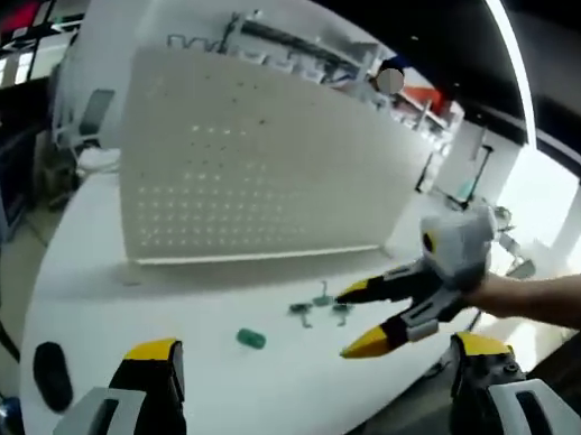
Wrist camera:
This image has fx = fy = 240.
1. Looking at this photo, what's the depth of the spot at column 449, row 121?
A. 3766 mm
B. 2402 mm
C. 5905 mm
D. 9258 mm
A
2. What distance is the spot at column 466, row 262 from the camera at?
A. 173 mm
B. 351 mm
A
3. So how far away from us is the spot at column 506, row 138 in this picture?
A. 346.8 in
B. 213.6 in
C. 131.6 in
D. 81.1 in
C
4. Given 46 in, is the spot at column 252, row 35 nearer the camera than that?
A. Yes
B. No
B
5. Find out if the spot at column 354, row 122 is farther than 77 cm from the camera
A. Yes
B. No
B
